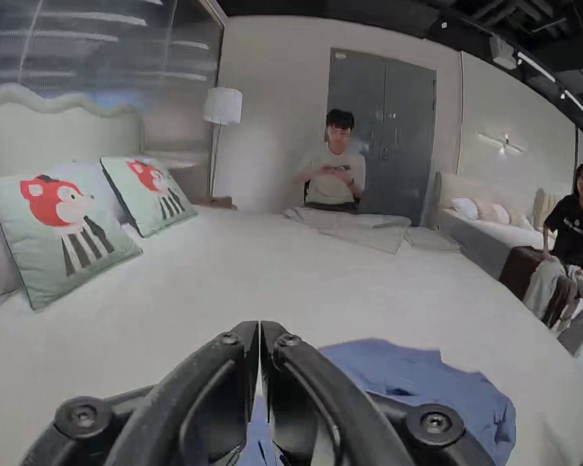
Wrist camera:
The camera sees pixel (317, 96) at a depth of 2.56 m.
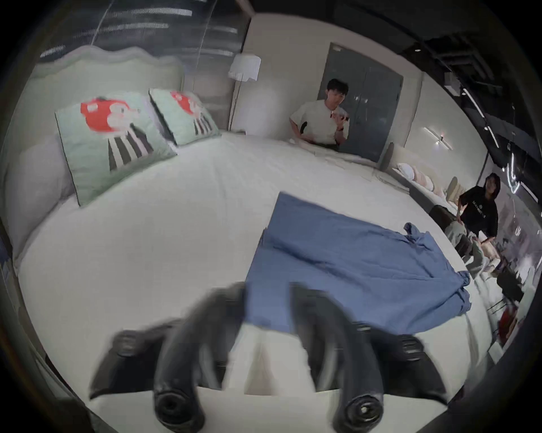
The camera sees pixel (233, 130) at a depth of 2.43 m.
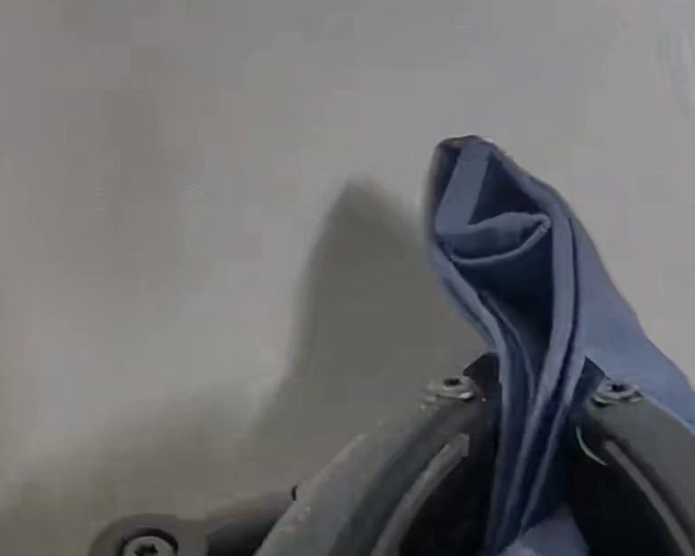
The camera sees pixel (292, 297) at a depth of 0.15 m.
